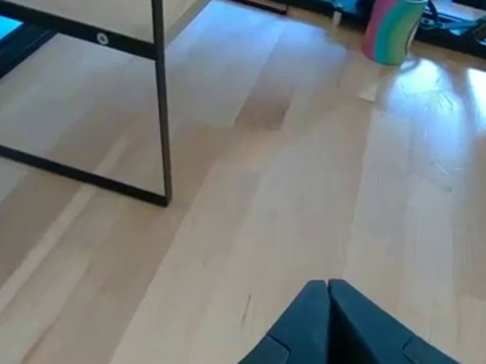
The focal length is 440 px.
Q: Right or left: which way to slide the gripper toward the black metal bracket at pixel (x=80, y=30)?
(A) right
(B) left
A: (B)
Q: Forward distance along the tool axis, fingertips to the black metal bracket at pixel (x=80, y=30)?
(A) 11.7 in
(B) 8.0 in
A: (B)
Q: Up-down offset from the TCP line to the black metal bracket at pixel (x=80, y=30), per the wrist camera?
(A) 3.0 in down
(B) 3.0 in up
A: (B)
